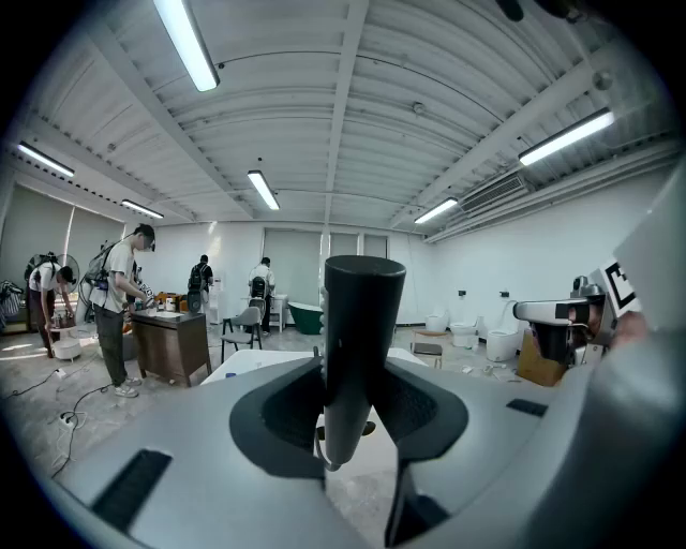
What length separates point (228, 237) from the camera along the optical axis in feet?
12.263

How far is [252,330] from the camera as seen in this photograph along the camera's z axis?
1.769 metres

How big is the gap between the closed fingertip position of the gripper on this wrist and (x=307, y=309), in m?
3.344

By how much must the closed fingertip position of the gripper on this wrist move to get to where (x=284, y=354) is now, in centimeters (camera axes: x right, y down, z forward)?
(-52.1, 59.5, 112.6)

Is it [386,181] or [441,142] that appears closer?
[441,142]

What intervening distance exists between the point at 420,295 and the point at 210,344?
5051mm

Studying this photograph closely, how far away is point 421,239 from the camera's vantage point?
4527 mm

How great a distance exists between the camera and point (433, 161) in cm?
182.7

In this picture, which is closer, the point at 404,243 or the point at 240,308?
the point at 240,308

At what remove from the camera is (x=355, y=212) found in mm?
3765

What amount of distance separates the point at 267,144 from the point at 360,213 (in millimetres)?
2571

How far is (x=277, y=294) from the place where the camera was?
3.941 meters

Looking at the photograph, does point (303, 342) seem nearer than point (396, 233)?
Yes

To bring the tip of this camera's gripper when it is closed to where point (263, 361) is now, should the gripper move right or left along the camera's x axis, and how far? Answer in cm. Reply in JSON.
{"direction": "left", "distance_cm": 68.7}

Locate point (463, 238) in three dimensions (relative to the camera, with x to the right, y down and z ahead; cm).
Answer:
(289.5, -94.8, 345.0)

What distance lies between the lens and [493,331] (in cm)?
210.9

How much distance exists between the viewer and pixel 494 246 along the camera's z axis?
102.91 inches

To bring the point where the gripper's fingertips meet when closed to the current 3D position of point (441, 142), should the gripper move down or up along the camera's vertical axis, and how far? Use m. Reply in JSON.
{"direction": "up", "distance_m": 1.684}

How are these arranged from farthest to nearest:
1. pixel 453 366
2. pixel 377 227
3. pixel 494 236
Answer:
pixel 377 227
pixel 494 236
pixel 453 366

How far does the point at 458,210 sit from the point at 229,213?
5543 mm

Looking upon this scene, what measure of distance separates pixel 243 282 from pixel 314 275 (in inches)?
72.41

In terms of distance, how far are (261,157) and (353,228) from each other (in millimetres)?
2827

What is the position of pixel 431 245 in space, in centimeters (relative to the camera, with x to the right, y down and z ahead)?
(258.7, -97.0, 456.0)

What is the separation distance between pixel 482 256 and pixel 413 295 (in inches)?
80.62

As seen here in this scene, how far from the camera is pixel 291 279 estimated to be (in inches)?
158.43

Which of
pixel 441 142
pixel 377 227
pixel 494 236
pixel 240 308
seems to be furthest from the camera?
pixel 377 227

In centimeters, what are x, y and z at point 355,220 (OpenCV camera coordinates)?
(23.5, -144.4, 400.6)
